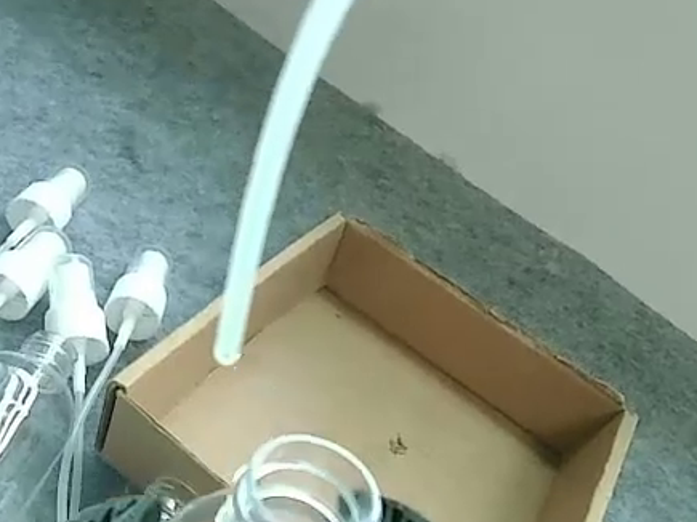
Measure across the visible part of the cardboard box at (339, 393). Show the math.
True span ≈ 16.1 cm
Edges: (185, 324), (603, 513)
Apparent span = √((603 - 185)² + (513 - 324)²) = 459 px
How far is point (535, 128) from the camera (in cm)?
43.5
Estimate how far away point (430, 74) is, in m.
0.460
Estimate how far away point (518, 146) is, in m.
0.446
